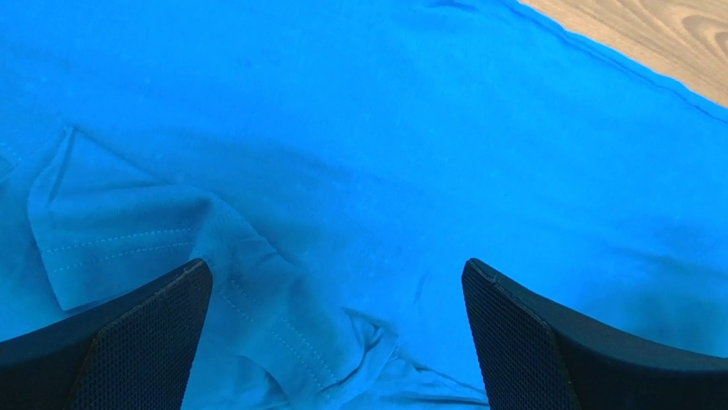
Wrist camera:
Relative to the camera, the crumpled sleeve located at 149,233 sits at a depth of 17.7 cm.
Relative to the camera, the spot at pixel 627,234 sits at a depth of 28.8 cm.
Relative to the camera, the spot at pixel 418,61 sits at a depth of 22.3 cm.
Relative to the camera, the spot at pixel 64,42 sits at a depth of 16.3 cm.
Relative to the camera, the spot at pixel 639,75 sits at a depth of 28.6 cm.
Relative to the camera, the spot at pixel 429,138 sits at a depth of 22.7 cm.
